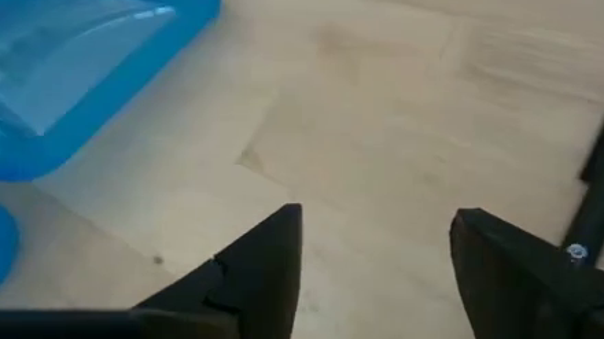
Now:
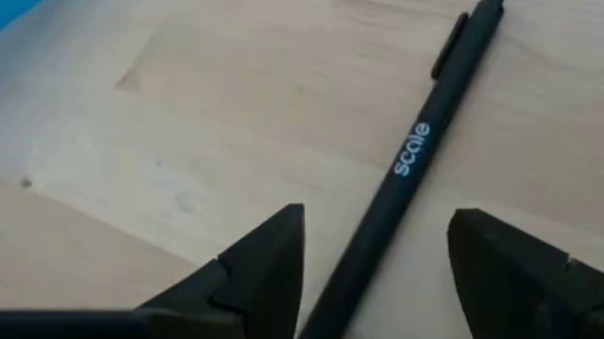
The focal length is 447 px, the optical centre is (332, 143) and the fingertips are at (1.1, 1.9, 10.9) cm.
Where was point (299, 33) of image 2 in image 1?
[423, 111]
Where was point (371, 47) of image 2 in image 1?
[504, 133]
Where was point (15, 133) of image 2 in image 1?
[146, 206]
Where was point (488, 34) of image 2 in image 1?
out of view
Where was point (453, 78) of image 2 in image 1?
out of view
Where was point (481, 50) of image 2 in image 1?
out of view
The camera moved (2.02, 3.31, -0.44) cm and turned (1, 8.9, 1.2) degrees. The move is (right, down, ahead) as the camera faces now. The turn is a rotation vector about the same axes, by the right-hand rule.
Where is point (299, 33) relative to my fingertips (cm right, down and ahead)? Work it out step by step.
Same point in image 1: (423, 111)
Lens distortion: small
With the camera's turn undone = (423, 111) rotated by (-1, -8.9, -1.2) degrees = (352, 118)
Shift in y = 118 - 33 = 85 px
Pixels from centre = 118 - 143 = -25 px
Depth = (focal length * move down - pixels from centre * move ahead) / shift = (447 * 3.31 - (-25) * (-0.44)) / 85 = (1479.57 - 11) / 85 = 1468.57 / 85 = 17.3 cm
Right of the camera = (x - centre x) * depth / focal length = (299 - 332) * 17.3 / 447 = -1.3 cm
Down from the camera = (y - centre y) * depth / focal length = (33 - 143) * 17.3 / 447 = -4.3 cm
From the fingertips = (right, down, depth) - fingertips = (-1.3, -4.3, 17.3) - (1.1, 1.9, 10.9) = (-2.4, -6.2, 6.4) cm
Would the fingertips close on that exact spot? no
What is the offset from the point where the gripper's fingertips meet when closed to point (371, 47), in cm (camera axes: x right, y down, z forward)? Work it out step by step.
Same point in image 1: (504, 133)
Lens distortion: small
With the camera's turn undone = (504, 133) rotated by (-1, -8.9, -1.2) degrees = (428, 138)
Shift in y = 138 - 47 = 91 px
Pixels from centre = 138 - 143 = -5 px
Depth = (focal length * move down - pixels from centre * move ahead) / shift = (447 * 3.31 - (-5) * (-0.44)) / 91 = (1479.57 - 2.2) / 91 = 1477.37 / 91 = 16.2 cm
Right of the camera = (x - centre x) * depth / focal length = (371 - 332) * 16.2 / 447 = 1.4 cm
Down from the camera = (y - centre y) * depth / focal length = (47 - 143) * 16.2 / 447 = -3.5 cm
From the fingertips = (right, down, depth) - fingertips = (1.4, -3.5, 16.2) - (1.1, 1.9, 10.9) = (0.3, -5.4, 5.3) cm
Would the fingertips close on that exact spot? no
